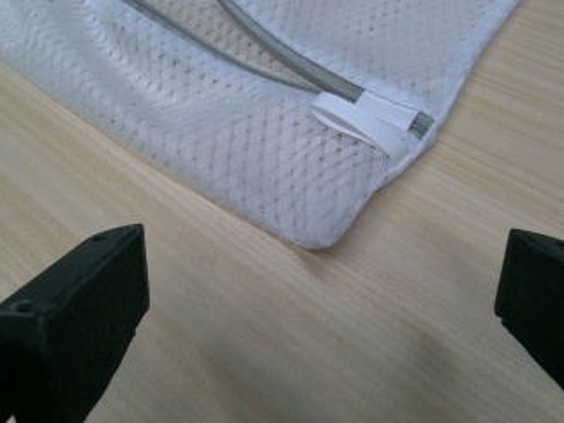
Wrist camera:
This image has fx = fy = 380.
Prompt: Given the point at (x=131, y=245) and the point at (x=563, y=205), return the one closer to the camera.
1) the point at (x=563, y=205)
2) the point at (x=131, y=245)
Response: 2

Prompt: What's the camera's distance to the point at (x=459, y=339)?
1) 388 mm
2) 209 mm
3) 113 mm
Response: 3

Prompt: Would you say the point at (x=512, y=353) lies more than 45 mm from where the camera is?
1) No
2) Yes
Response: 2

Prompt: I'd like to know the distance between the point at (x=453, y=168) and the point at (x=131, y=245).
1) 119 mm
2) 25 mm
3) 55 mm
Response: 1

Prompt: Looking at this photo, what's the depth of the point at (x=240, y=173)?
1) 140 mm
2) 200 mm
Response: 1

